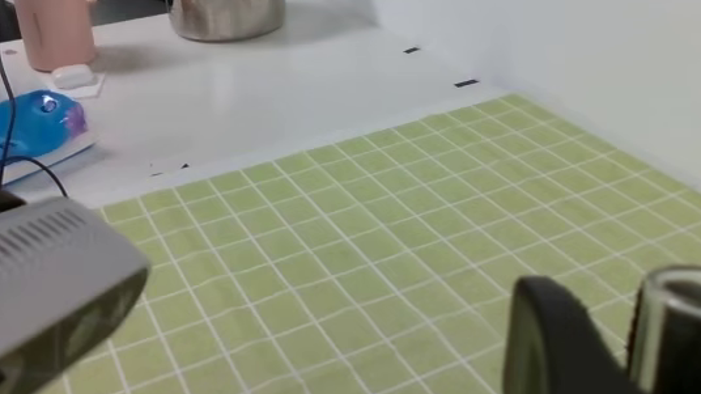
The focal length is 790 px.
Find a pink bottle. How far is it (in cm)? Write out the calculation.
Location: (54, 1)
Edges: (16, 11), (88, 7)
Size in the image = √((88 - 16)² + (11 - 7)²) = 72 px
True size ≈ 10.3 cm
Depth = focal length × true size / size in the image = 790 × 10.3 / 72 = 113.0 cm
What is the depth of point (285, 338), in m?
0.636
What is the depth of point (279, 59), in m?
1.203
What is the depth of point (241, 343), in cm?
63.4
